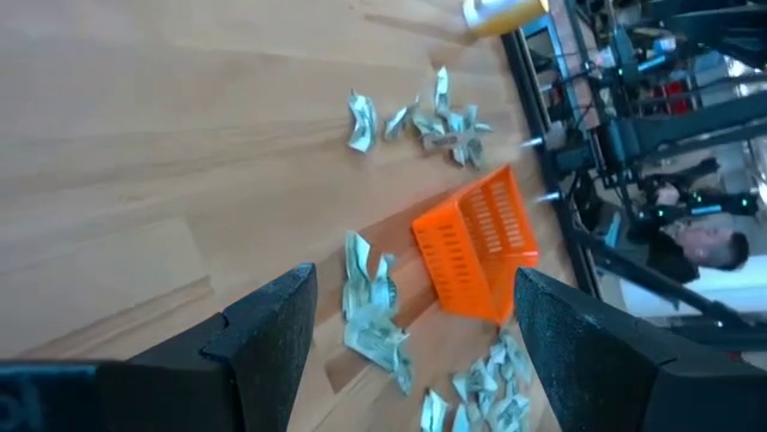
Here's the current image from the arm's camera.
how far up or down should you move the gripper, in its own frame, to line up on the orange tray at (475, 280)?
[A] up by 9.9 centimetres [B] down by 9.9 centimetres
[B]
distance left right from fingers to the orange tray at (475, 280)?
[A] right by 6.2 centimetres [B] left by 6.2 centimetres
[A]
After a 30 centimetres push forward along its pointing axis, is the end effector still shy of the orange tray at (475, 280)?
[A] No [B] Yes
[A]
